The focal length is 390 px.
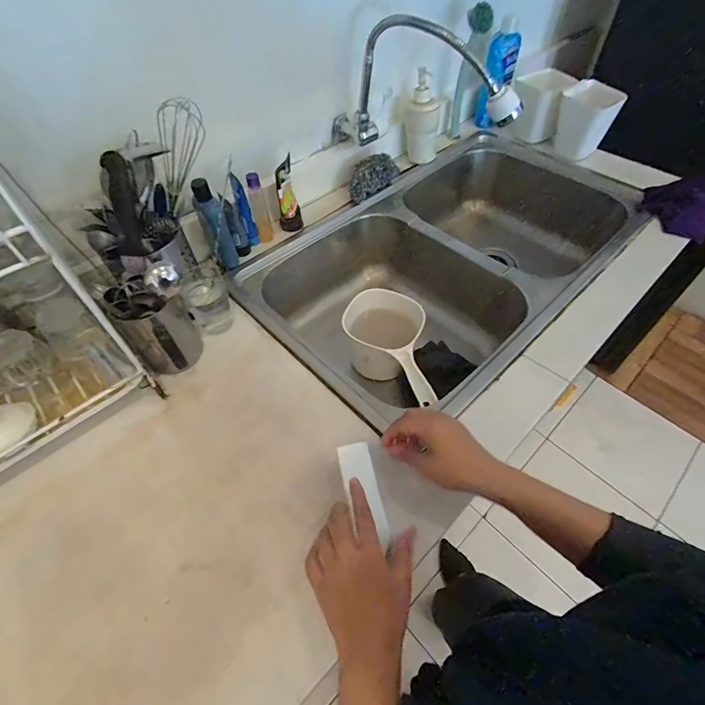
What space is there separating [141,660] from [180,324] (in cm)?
38.9

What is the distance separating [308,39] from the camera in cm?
72.5

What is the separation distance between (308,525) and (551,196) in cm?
85.9

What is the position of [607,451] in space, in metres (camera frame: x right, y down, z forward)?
(1.012, 0.390, 1.529)

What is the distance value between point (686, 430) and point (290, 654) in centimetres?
169.9

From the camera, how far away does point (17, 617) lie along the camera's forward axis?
0.409 meters

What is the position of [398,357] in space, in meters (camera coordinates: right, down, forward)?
(0.078, 0.007, 0.658)

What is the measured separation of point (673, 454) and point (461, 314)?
1.236 m

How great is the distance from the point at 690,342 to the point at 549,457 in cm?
84.6

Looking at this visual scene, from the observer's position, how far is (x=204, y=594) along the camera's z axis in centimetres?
42.5

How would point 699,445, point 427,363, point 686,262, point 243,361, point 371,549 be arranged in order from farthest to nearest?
point 699,445 > point 686,262 > point 427,363 > point 243,361 > point 371,549

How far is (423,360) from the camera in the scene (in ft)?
2.548

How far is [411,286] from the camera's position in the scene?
2.780 ft

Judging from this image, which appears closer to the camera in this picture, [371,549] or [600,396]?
[371,549]

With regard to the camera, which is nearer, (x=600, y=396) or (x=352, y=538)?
(x=352, y=538)

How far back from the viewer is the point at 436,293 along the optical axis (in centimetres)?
82.2

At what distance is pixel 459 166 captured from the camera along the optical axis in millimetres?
965

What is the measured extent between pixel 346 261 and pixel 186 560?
0.624 m

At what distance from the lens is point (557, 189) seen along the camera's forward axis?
2.796 feet

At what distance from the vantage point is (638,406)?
1.459 meters

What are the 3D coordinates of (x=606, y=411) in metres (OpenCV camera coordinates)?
(0.994, 0.228, 1.505)

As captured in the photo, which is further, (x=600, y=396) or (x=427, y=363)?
(x=600, y=396)

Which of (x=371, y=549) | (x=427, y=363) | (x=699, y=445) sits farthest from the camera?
(x=699, y=445)
